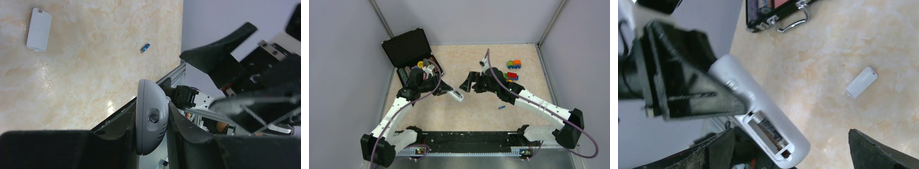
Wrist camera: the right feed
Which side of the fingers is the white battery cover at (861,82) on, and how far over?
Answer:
Right 12.4 cm.
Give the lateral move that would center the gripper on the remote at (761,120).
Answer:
Left 3.2 cm.
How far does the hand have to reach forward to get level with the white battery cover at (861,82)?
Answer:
17.4 cm.
